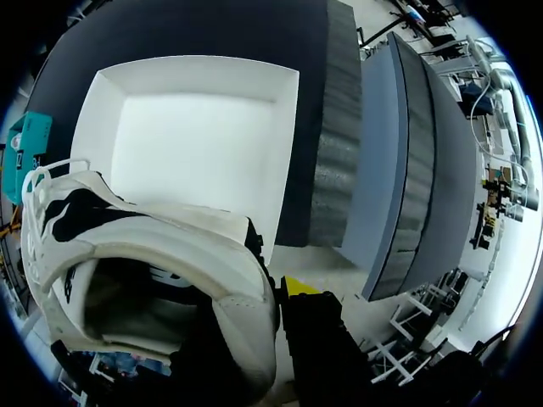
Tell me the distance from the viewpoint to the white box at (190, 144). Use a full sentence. From the viewpoint of this photo, the white box at (190, 144) is 32.6 centimetres away.
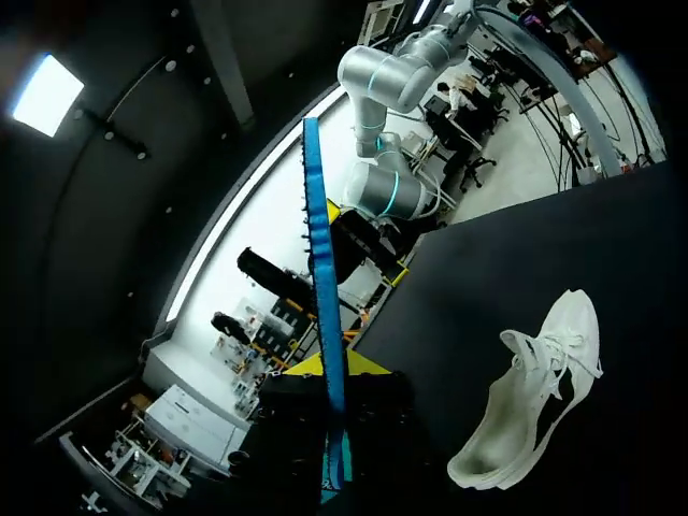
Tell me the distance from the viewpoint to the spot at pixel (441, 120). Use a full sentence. From the viewpoint of this photo, the spot at pixel (441, 120) is 250.2 centimetres away.
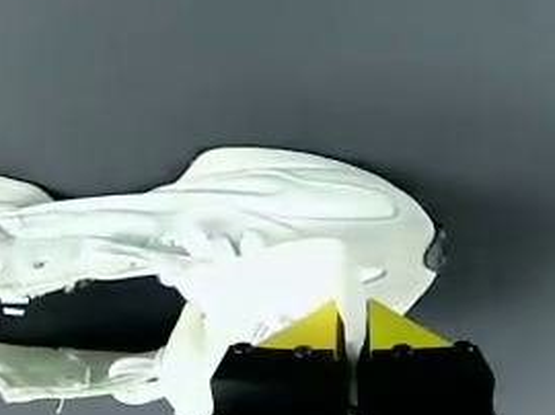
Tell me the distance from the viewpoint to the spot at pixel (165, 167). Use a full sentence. From the viewpoint of this photo, the spot at pixel (165, 167) is 22.0 centimetres away.
